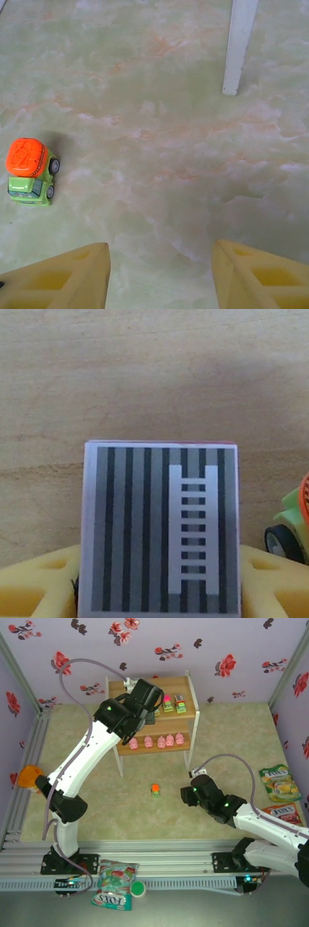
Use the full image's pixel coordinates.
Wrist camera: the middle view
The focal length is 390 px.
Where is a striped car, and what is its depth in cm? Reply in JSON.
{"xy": [160, 527], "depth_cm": 6.7}
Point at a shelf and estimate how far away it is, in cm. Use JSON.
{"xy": [135, 329], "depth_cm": 13.3}
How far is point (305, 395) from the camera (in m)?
0.123
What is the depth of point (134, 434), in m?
0.116
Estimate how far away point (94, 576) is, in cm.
6.5
